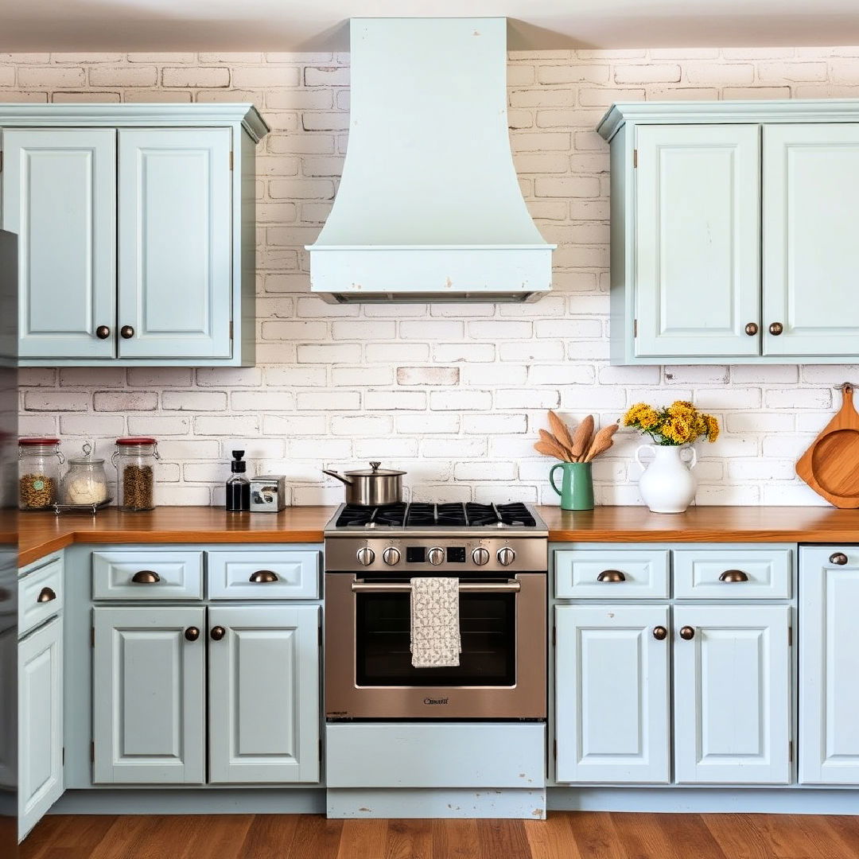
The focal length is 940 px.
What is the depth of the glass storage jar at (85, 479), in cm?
337.3
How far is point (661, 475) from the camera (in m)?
3.303
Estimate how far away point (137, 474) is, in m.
3.408
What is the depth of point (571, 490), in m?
3.406
